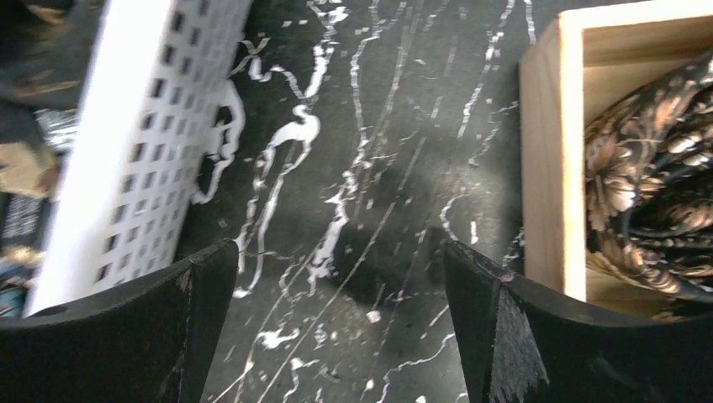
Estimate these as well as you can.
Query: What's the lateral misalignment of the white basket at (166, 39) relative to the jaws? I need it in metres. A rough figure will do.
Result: 0.05 to the left
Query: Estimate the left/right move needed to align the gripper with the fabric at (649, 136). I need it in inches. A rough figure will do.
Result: 4 to the right
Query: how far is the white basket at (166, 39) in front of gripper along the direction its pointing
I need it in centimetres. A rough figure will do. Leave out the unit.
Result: 2
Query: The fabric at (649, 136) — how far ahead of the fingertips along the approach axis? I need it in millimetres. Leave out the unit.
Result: 15
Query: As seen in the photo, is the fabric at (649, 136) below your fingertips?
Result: no
